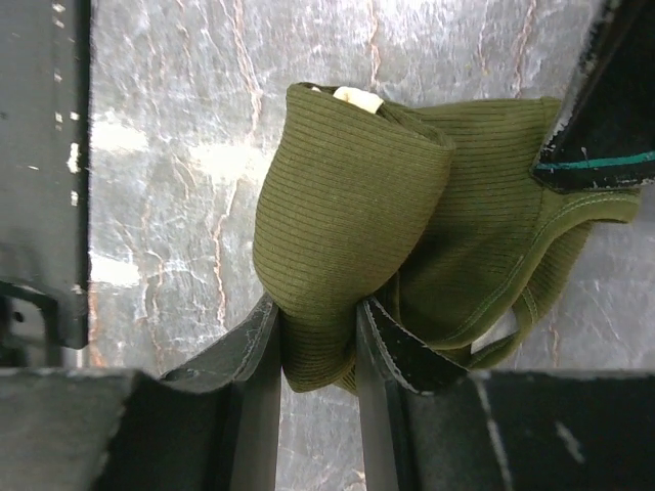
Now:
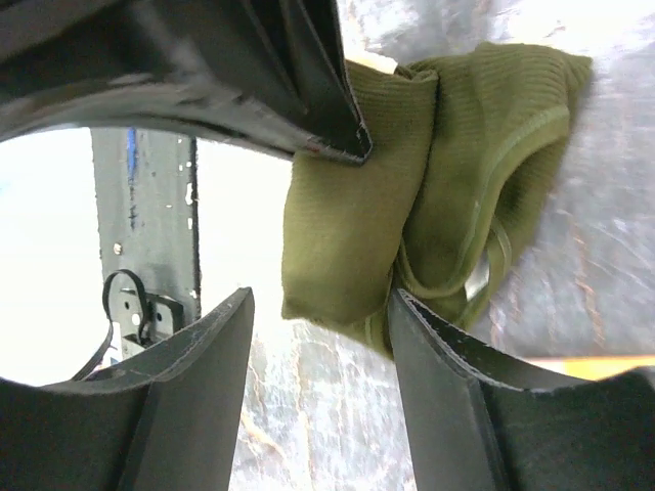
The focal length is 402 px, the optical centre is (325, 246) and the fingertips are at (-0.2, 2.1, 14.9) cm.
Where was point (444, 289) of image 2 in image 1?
[442, 345]
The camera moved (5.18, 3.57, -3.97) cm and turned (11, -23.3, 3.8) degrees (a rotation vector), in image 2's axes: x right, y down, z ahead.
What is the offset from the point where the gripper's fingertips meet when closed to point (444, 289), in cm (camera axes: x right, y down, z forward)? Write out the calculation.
Same point in image 1: (442, 345)
Lens distortion: small
Corrected for the turn = (442, 345) rotated by (-11, 23.3, -3.8) degrees = (691, 455)
Parallax in x = 691 - 444 = 247 px
Pixels from centre = 691 - 325 = 366 px
Depth = (focal length * move right - pixels from centre * move ahead) / parallax = (402 * 5.18 - 366 * (-3.97)) / 247 = (2082.36 - (-1453.02)) / 247 = 3535.38 / 247 = 14.3 cm
Right of the camera = (x - centre x) * depth / focal length = (444 - 325) * 14.3 / 402 = 4.2 cm
Down from the camera = (y - centre y) * depth / focal length = (289 - 246) * 14.3 / 402 = 1.5 cm
From the fingertips = (right, down, depth) - fingertips = (4.2, 1.5, 14.3) - (-0.2, 2.1, 14.9) = (4.4, -0.6, -0.6) cm
Would the fingertips close on that exact spot? maybe
